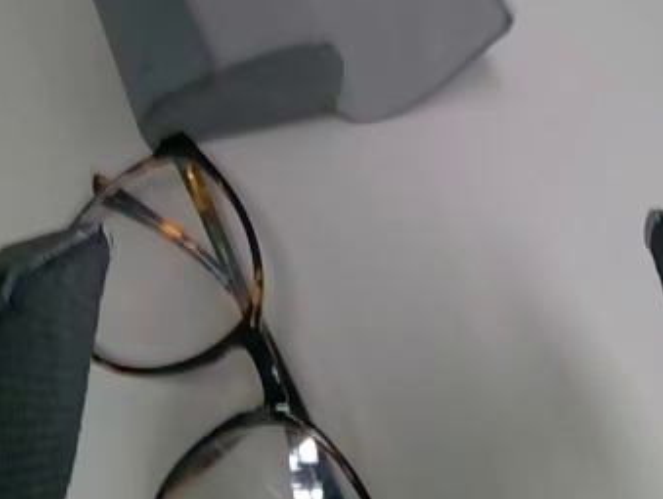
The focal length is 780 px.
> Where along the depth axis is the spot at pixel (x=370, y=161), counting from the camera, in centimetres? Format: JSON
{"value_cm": 22.6}
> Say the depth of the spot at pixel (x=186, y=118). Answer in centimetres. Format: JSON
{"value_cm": 20.0}
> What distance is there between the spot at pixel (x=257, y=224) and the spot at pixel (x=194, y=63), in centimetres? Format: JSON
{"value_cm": 4.4}
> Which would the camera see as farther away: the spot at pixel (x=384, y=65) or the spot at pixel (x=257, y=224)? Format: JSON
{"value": "spot at pixel (x=384, y=65)"}
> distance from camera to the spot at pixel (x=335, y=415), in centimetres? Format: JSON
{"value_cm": 18.4}
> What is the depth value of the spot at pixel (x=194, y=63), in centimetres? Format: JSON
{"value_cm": 19.1}
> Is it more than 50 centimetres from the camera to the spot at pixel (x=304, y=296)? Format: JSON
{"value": false}
